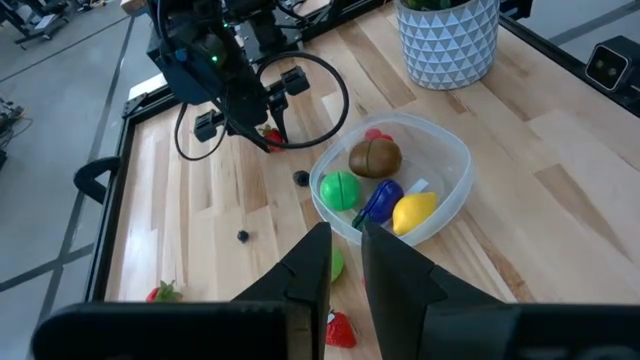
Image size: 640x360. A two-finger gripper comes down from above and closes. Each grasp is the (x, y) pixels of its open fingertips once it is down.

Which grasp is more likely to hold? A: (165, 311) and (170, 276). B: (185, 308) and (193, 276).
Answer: A

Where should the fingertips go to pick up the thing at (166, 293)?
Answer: [[162, 308], [169, 279]]

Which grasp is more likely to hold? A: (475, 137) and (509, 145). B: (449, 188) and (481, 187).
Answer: B

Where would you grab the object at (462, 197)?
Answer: [[451, 186], [478, 192]]

